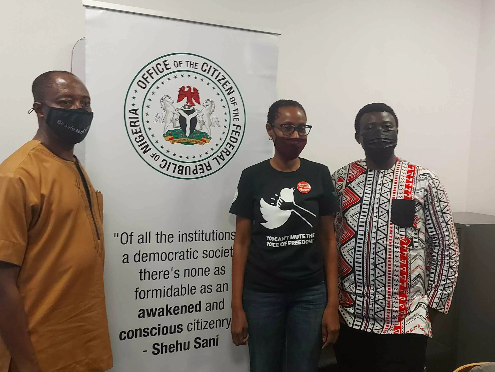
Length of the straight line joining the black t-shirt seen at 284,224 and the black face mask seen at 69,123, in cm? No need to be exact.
~85 cm
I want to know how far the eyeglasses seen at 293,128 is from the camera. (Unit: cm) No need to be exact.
~178 cm
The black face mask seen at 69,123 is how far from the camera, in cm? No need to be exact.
~155 cm
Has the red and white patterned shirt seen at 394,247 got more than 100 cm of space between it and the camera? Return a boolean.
true
